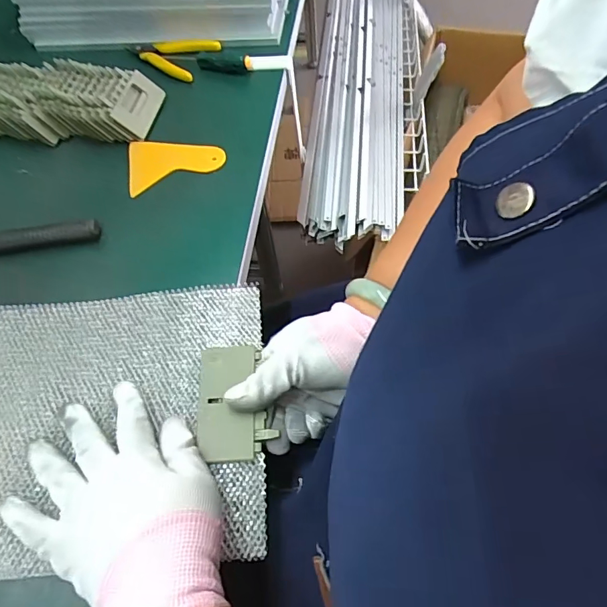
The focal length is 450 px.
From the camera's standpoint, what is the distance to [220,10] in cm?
56.1

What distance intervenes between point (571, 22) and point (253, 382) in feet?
0.86

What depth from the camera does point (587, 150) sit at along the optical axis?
0.499 ft

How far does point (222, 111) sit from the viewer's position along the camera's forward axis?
571 millimetres

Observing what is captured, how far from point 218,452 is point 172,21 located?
55.6 centimetres

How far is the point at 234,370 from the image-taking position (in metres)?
0.34

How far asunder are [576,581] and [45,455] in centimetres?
30.8

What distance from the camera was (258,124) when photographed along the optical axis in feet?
1.92

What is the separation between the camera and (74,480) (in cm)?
28.9

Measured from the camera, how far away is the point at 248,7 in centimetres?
55.3

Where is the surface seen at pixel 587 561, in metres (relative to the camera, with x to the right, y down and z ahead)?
(0.069, 0.062, 0.109)

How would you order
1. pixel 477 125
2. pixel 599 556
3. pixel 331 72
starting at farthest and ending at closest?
1. pixel 331 72
2. pixel 477 125
3. pixel 599 556

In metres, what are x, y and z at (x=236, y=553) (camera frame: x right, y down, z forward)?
(-0.041, 0.154, 0.277)

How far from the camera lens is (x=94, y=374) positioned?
349mm

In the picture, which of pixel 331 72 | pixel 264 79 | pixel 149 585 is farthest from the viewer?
pixel 331 72

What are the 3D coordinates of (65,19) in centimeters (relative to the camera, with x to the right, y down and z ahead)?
(-31.8, -38.0, 60.2)

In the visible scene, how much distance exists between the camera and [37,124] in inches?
19.16

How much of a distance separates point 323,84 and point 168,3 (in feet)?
0.98

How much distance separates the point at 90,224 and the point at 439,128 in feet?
2.67

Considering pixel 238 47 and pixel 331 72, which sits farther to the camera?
pixel 331 72

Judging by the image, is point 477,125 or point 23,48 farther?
point 23,48

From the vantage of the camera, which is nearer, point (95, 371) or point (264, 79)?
point (95, 371)

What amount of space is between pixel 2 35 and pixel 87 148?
0.755 feet
